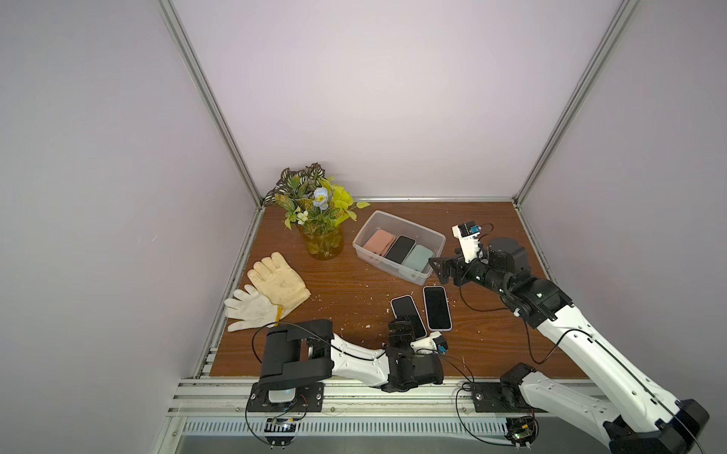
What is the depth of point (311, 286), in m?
0.969
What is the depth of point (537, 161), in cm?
109.3
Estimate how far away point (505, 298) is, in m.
0.524
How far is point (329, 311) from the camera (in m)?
0.915
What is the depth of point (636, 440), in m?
0.390
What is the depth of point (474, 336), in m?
0.863
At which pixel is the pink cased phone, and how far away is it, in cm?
(380, 243), 106.6 cm
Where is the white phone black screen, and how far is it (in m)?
(436, 299), 0.918 m
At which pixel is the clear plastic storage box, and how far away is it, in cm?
(404, 249), 104.8 cm
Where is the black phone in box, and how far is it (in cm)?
(399, 252), 104.6 cm
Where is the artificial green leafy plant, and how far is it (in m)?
(314, 203), 0.871 m
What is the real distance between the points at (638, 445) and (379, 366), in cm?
39.9
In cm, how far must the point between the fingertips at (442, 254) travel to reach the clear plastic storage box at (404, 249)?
32.5
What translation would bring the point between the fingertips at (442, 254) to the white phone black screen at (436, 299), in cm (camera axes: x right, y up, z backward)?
2.6, -17.2, -18.8
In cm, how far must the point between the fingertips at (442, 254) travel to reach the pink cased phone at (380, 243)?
37.1
